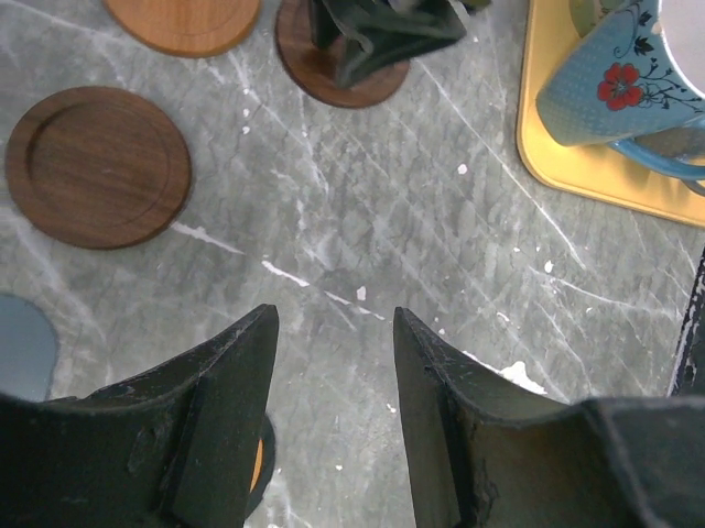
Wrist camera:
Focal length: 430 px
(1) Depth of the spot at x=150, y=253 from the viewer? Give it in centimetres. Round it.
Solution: 24 cm.
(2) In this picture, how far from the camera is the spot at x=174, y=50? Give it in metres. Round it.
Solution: 0.25 m.
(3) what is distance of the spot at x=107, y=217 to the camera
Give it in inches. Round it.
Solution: 9 in.
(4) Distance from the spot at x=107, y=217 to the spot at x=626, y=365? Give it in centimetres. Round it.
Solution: 36 cm.
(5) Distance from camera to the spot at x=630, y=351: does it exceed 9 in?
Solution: Yes.
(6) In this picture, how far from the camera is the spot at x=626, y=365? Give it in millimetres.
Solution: 322 mm.
